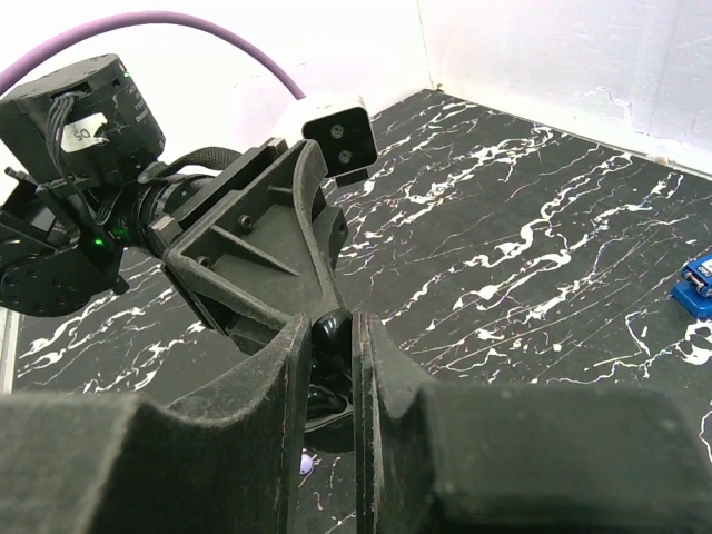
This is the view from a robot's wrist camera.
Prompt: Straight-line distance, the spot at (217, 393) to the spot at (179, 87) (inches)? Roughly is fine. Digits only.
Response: 25

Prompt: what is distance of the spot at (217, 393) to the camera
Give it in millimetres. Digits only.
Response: 79

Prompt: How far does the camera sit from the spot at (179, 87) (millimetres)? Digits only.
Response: 598

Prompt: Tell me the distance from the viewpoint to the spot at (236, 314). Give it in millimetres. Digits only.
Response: 208

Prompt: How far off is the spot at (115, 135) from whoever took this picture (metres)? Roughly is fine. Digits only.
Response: 0.21

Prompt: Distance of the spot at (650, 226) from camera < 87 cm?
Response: yes

